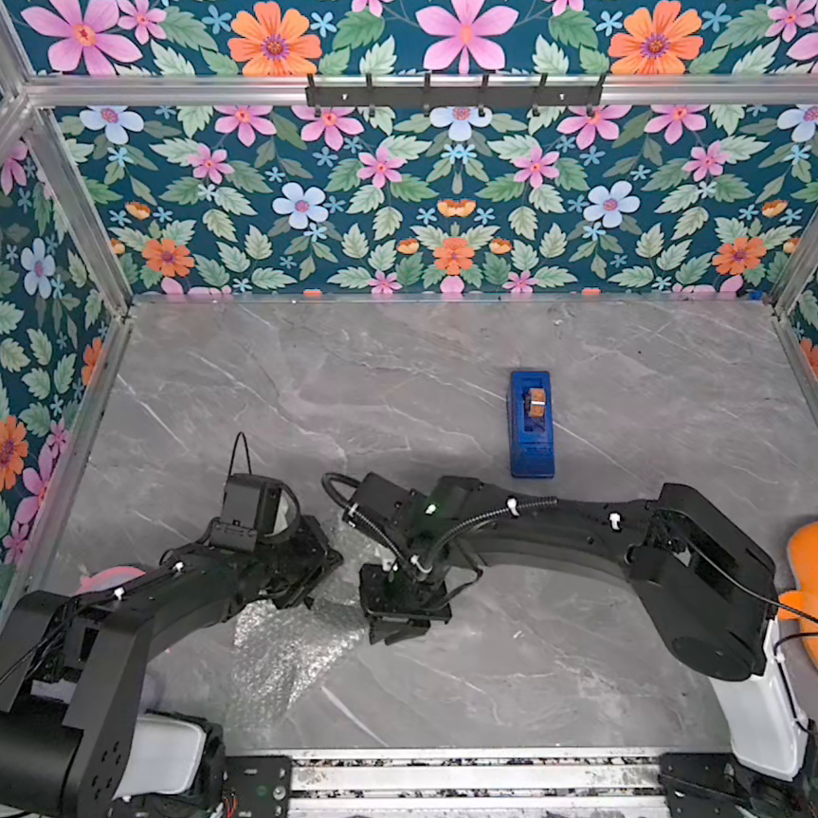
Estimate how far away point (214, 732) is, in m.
0.674
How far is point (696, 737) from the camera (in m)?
0.791
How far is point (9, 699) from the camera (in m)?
0.441
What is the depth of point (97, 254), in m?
1.160
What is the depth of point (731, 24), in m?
0.895
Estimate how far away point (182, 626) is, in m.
0.577
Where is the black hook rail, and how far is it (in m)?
(427, 95), 0.936 m
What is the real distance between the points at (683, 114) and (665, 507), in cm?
68.7
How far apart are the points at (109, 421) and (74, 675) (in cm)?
64.7
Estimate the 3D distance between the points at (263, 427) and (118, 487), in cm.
21.9
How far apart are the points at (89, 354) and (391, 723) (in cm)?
77.6
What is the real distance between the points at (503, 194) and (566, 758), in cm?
78.5
